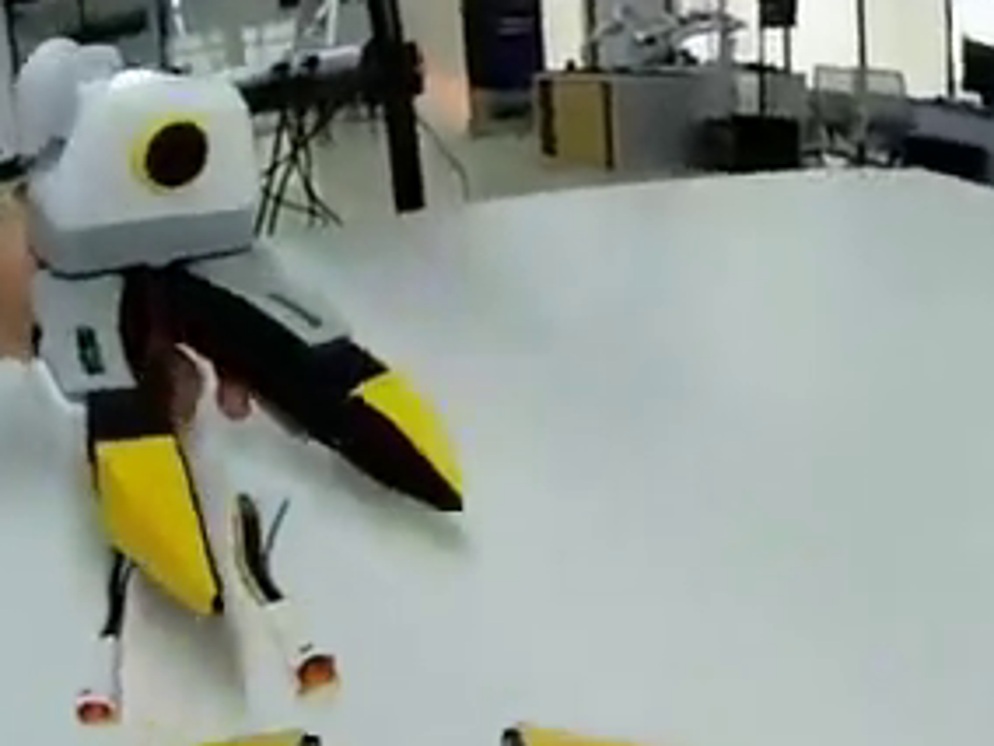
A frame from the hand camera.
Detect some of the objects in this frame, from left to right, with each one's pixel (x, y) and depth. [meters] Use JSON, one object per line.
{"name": "white cable connector", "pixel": [99, 702], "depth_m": 0.171}
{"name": "black and yellow cable", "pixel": [253, 534], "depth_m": 0.238}
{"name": "white cable connector", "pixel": [306, 667], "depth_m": 0.182}

